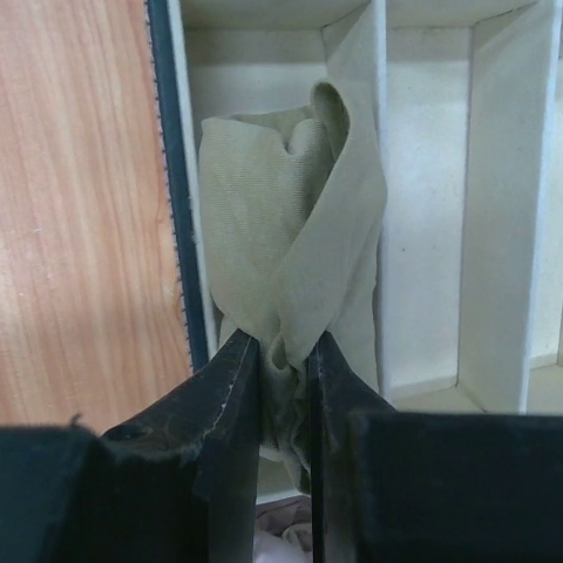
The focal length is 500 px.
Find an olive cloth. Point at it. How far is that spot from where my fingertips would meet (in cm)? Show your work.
Where the fingertips would meet: pixel (286, 339), depth: about 14.9 cm
Olive cloth: pixel (289, 163), depth: about 13.4 cm
Ahead = object depth - fingertip depth = 13.4 - 14.9 = -1.5 cm
Right of the fingertips: about 0.1 cm
Down from the fingertips: about -4.9 cm
Distance = sqrt(ahead^2 + right^2 + down^2) = sqrt((-1.5)^2 + 0.1^2 + (-4.9)^2) = 5.1 cm
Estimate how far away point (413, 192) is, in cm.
21.0
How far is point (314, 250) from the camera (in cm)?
13.1
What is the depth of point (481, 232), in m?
0.206
